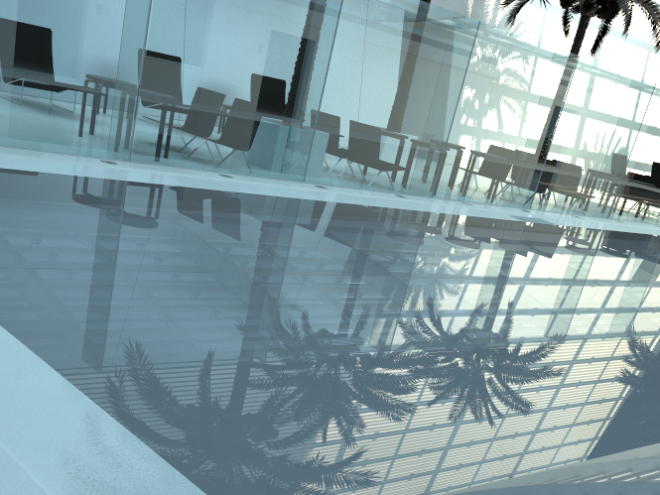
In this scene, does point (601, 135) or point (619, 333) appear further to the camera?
point (601, 135)

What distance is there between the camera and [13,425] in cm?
321

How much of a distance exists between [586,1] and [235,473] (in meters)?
22.2

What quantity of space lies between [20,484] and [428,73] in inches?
466

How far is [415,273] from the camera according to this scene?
828cm

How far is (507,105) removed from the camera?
1535 centimetres

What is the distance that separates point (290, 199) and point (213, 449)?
25.6 ft

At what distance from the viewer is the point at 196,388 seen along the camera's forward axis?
409 centimetres

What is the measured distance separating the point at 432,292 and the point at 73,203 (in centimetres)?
322

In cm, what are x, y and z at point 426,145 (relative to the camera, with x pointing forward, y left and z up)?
(1429, -149, 153)

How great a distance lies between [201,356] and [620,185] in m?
15.6

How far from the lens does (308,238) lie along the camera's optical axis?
28.8ft

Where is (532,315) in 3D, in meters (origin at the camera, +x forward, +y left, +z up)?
(7.60, -1.74, -0.59)

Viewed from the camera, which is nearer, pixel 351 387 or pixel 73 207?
pixel 351 387

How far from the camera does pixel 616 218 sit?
62.2ft

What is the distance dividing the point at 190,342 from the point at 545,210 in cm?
1328

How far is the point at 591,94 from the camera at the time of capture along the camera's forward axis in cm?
1688

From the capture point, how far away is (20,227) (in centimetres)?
647

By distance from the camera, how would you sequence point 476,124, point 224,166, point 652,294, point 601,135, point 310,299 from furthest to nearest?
point 601,135, point 476,124, point 224,166, point 652,294, point 310,299

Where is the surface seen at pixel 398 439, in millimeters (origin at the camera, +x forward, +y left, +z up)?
(4040, -330, -898)

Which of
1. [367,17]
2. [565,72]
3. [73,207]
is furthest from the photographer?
[565,72]

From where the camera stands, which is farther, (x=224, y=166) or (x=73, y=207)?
(x=224, y=166)

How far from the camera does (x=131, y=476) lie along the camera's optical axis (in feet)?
9.97
